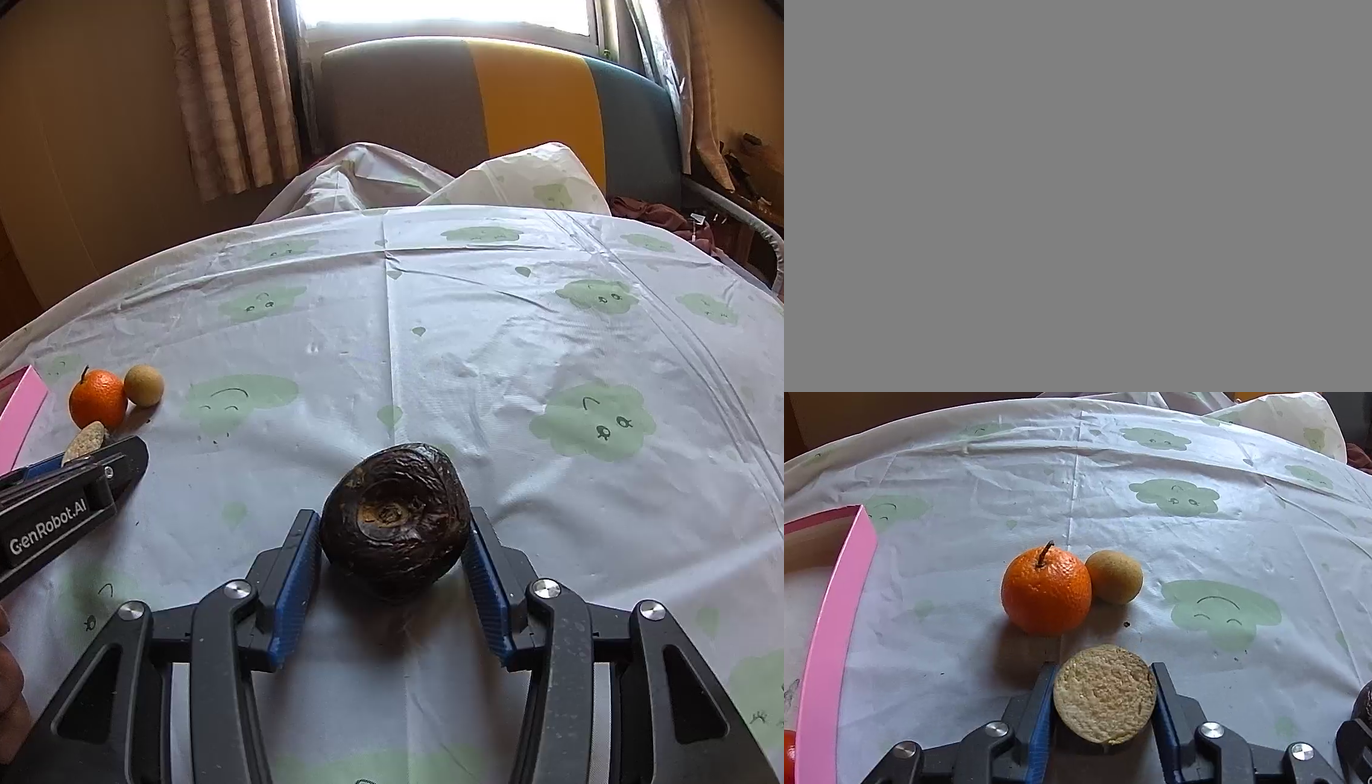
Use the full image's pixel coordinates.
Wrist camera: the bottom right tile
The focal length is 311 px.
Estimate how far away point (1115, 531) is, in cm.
18.1
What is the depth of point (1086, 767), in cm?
10.1
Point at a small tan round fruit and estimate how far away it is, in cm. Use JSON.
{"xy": [1113, 577], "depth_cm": 13.6}
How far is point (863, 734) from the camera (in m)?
0.09
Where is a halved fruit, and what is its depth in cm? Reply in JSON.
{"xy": [1104, 694], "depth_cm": 9.8}
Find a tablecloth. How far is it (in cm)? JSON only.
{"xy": [1261, 518], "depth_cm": 20.6}
